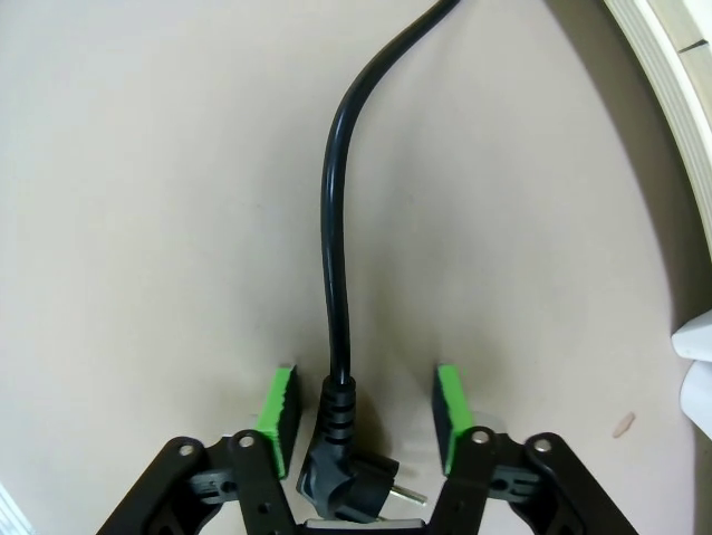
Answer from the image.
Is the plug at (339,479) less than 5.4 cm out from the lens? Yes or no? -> No
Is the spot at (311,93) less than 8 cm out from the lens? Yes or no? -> No
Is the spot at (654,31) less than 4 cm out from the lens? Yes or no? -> No
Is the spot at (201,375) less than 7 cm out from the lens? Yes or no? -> No
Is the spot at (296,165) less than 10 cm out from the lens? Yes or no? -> No
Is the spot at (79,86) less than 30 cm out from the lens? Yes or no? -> Yes
